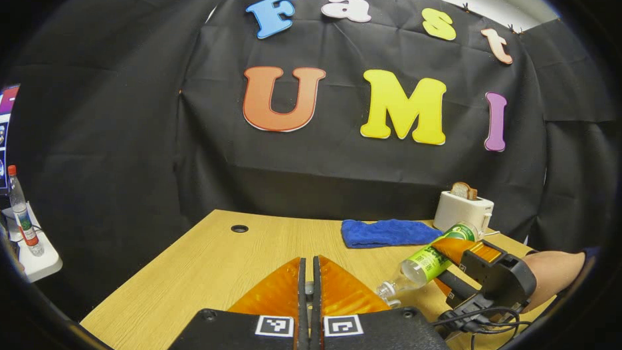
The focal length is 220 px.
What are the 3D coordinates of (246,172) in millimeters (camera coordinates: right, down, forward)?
(-228, -11, 721)

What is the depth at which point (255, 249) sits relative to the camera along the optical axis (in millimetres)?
477

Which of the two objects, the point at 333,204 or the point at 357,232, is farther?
the point at 333,204

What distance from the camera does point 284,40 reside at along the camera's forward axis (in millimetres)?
702

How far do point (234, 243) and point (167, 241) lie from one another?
1.370ft

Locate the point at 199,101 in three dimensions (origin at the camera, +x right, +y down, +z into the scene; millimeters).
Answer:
(-426, -316, 684)

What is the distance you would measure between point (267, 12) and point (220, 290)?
3.715ft

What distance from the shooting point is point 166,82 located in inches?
23.21

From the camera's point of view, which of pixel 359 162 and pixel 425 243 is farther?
pixel 359 162

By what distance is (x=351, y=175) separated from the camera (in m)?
0.70

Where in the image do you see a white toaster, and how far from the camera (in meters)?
(462, 210), 0.535 meters

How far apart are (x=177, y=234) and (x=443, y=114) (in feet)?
3.83

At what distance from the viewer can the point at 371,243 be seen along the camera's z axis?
0.54 m

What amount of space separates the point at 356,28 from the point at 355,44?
103 mm

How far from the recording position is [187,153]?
70.9 centimetres

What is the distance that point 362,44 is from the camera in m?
0.67

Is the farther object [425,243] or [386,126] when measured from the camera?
[386,126]

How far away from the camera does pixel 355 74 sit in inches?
27.07
